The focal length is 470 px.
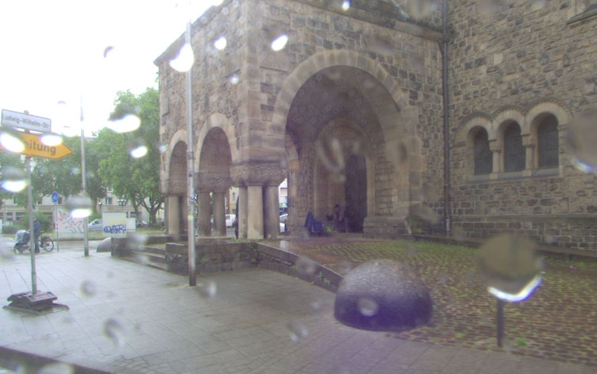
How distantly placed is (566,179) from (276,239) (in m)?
7.58

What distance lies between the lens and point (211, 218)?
14391mm

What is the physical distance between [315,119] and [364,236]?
4.71 meters

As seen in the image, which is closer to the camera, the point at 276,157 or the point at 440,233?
the point at 276,157

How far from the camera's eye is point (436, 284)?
301 inches

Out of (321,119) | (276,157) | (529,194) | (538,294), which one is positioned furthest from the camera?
(321,119)

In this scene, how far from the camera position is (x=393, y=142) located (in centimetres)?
1487

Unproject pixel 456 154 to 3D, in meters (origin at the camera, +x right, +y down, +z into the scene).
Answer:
(4.98, -0.99, 14.93)

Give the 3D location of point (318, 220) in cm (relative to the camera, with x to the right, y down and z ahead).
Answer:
(79, 124, 1821)

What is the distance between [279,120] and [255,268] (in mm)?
3565

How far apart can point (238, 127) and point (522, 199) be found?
26.3 ft

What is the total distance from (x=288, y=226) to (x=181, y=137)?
6417 millimetres

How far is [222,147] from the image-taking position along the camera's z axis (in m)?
14.3

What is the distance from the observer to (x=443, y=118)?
15253 millimetres

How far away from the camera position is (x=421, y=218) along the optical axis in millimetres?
14394

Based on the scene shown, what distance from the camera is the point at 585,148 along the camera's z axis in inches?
462

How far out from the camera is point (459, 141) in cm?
1487

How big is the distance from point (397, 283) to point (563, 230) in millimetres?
8368

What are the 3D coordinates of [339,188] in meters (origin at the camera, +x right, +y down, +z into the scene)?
(1.59, 0.07, 18.37)

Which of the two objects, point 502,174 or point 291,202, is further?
point 291,202

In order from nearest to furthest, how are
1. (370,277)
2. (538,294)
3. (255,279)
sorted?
1. (370,277)
2. (538,294)
3. (255,279)

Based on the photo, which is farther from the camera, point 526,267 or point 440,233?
point 440,233

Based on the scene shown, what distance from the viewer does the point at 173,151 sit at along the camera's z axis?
16.1 meters
